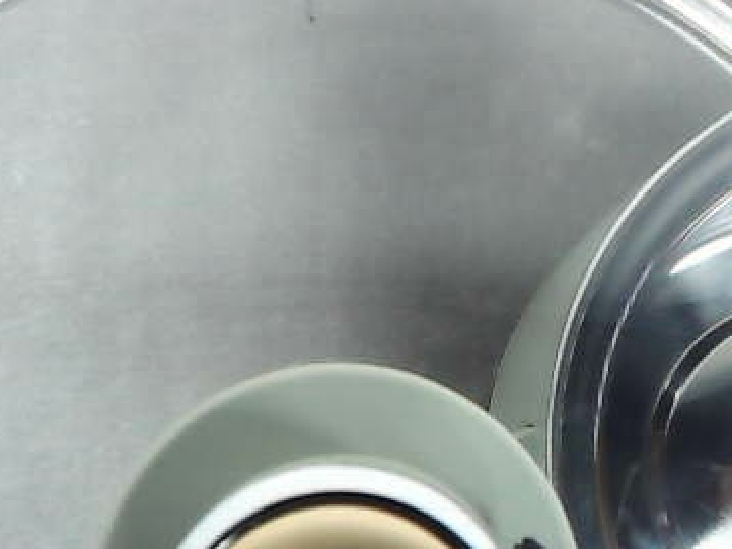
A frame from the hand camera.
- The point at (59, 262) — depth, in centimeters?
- around 42.2 cm
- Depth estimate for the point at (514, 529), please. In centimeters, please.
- around 11.2 cm
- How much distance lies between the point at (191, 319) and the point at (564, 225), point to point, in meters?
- around 0.172 m
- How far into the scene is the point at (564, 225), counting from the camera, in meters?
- around 0.415 m
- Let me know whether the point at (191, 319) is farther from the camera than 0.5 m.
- nope
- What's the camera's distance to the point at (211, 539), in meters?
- around 0.085 m
